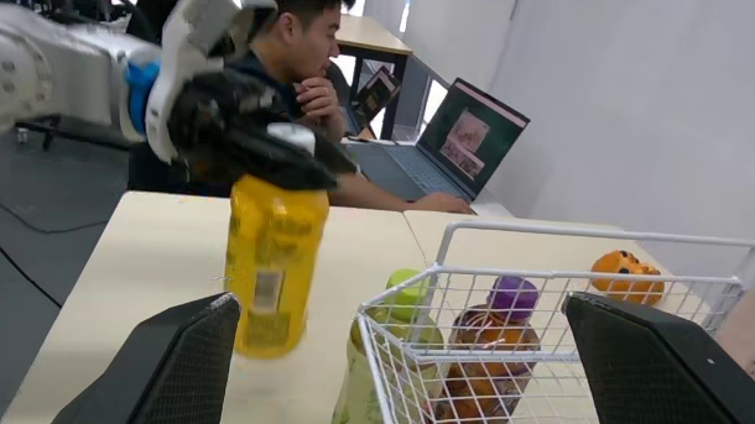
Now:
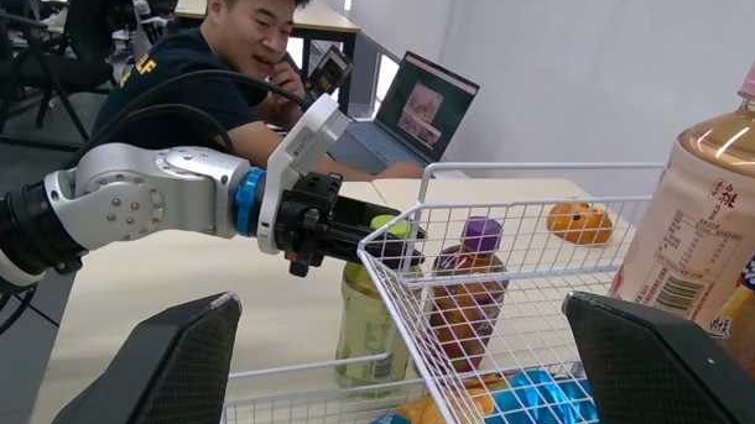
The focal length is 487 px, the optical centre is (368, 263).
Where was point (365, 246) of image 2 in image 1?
[367, 310]
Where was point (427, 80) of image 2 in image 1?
[475, 109]
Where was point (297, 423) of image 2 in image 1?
out of view
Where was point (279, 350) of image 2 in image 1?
[273, 397]
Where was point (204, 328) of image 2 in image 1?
on the gripper
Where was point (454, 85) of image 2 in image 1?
[503, 116]
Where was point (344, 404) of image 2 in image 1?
out of view
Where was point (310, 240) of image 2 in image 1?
moved
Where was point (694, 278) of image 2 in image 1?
out of view
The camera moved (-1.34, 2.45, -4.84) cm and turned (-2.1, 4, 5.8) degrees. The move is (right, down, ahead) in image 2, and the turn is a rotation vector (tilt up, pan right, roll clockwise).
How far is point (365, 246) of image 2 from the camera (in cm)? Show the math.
In image 1: (367, 310)
Lens distortion: small
Corrected for the turn = (367, 310) rotated by (2.1, -4, -5.8) degrees = (337, 294)
Disparity in y = 294 - 246 = 48 px
Pixels from centre = 294 - 263 = 31 px
Depth = (focal length * move down - pixels from centre * move ahead) / disparity = (487 * 2.45 - 31 * (-4.84)) / 48 = (1193.15 - (-150.04)) / 48 = 1343.19 / 48 = 28.0 cm
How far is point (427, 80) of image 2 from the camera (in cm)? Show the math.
In image 1: (475, 109)
Lens distortion: small
Corrected for the turn = (475, 109) rotated by (2.1, -4, -5.8) degrees = (424, 83)
Disparity in x = 424 - 427 = -3 px, too small to triangulate
Depth ≈ 124.0 cm
